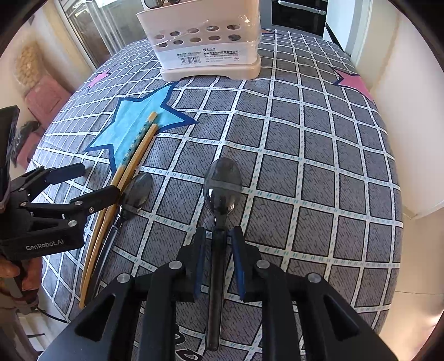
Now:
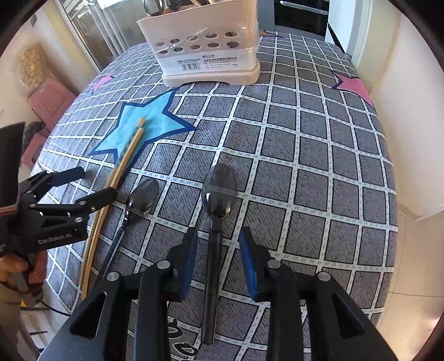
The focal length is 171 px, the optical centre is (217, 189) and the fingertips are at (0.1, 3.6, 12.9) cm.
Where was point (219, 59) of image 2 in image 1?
[220, 52]
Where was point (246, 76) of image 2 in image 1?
[247, 70]
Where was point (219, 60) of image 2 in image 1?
[220, 53]
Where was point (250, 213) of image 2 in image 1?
[256, 210]
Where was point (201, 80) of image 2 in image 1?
[200, 74]
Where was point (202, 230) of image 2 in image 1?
[205, 228]
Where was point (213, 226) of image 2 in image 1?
[217, 223]
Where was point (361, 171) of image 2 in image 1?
[366, 166]
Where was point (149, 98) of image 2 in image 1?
[147, 92]
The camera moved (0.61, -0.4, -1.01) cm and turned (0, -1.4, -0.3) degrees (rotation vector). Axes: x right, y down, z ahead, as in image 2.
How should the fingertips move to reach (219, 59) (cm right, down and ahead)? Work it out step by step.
Match in image 1: (220, 52)
Lens distortion: too large to triangulate
Depth ≈ 17.6 cm
Right of the camera ≈ 0.2 cm
Down from the camera ≈ -17.2 cm
Offset = (right, down, depth) − fingertips = (0.2, -17.2, 17.6) − (0.1, 3.6, 12.9) = (0.1, -20.8, 4.7) cm
Would the fingertips close on that exact spot? no
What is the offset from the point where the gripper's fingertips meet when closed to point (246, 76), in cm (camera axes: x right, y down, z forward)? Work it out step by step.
Match in image 1: (247, 70)
Lens distortion: too large to triangulate
Depth ≈ 19.5 cm
Right of the camera ≈ 3.9 cm
Down from the camera ≈ -15.6 cm
Offset = (right, down, depth) − fingertips = (3.9, -15.6, 19.5) − (0.1, 3.6, 12.9) = (3.8, -19.2, 6.6) cm
Would the fingertips close on that exact spot? no
